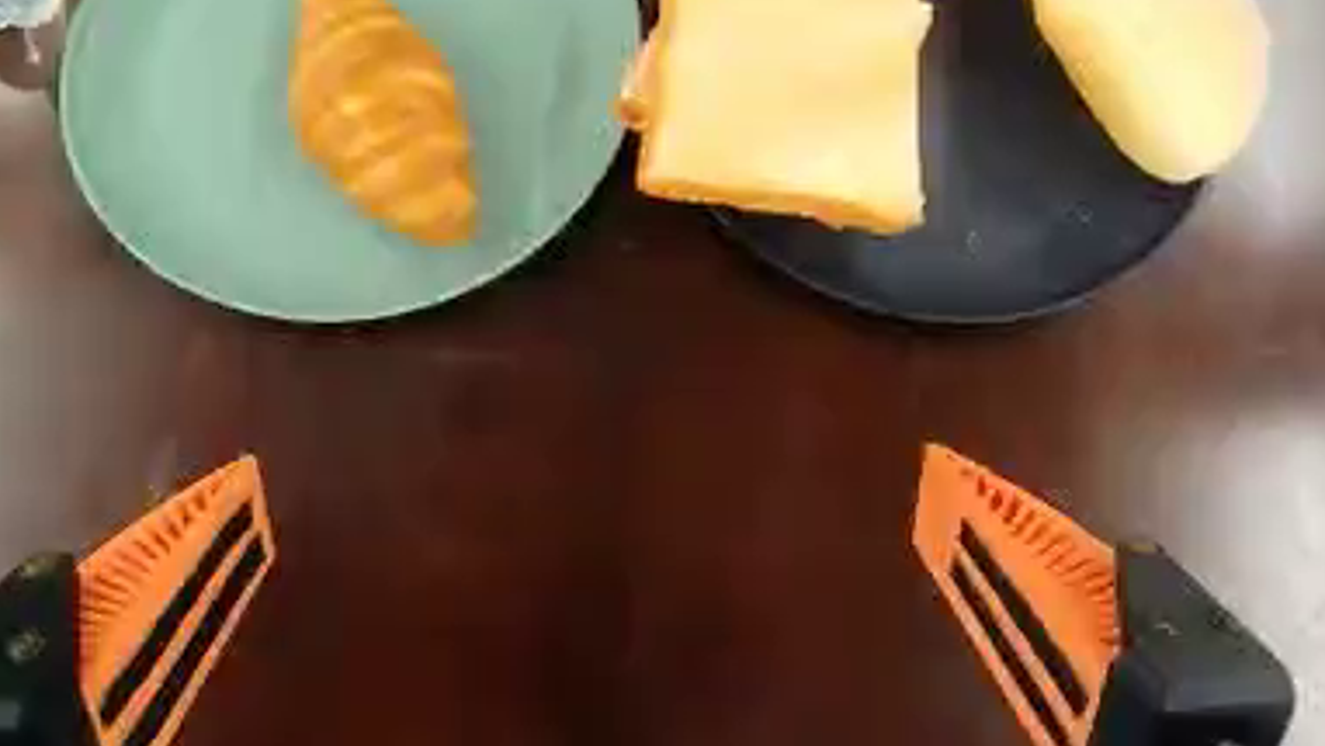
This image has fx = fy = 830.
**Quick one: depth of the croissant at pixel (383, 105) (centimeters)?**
33.0 centimeters

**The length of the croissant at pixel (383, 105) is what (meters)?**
0.110 meters

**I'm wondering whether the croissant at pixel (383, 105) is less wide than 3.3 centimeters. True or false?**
false

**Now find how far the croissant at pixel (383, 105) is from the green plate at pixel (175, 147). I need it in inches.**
4.3 inches

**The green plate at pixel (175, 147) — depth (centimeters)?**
36.8 centimeters

